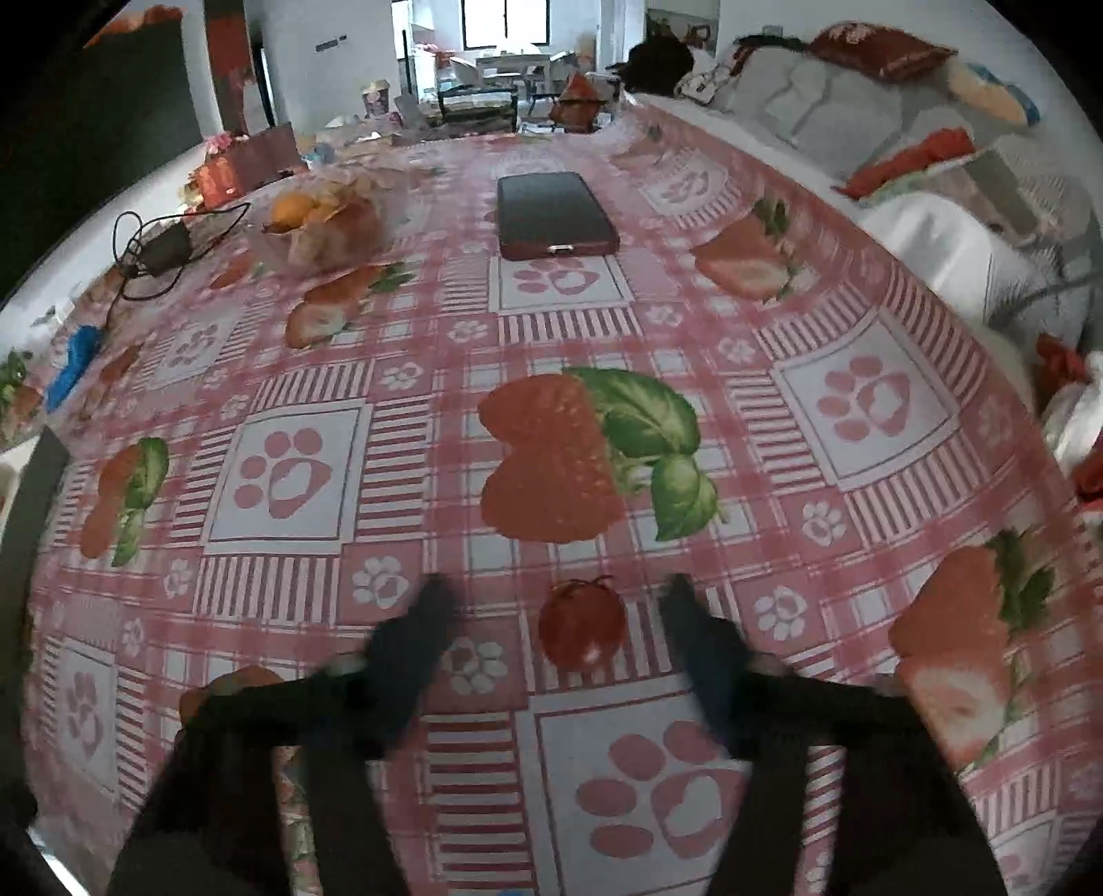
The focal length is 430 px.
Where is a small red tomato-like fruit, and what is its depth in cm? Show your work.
Location: (583, 624)
Edges: (537, 631), (627, 621)
Apparent span = sqrt((627 - 537)^2 + (631 - 621)^2) = 91 px
True span ≈ 2.4 cm
Depth = focal length * true span / apparent span = 430 * 2.4 / 91 = 11.3 cm
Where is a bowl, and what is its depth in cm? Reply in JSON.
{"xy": [323, 228], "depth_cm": 20.7}
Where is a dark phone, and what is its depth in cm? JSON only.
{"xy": [555, 214], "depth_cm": 25.9}
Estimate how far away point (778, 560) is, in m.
0.13
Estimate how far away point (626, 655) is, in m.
0.11
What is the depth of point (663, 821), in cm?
8.5
